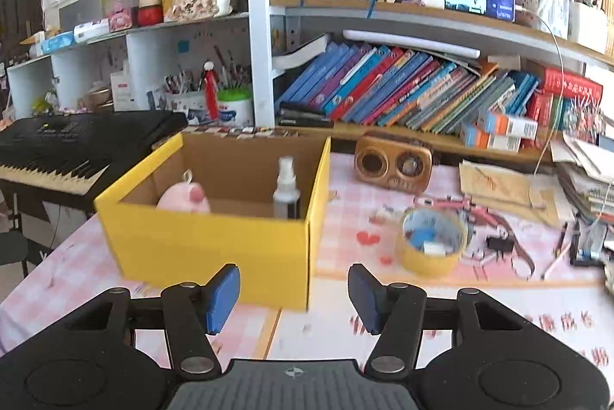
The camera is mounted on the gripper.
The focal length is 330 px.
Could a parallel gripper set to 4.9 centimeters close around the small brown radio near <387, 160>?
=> Nope
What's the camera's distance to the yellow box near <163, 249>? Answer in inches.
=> 12.8
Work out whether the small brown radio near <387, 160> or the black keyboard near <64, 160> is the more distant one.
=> black keyboard
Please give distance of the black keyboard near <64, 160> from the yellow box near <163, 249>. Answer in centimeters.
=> 58.0
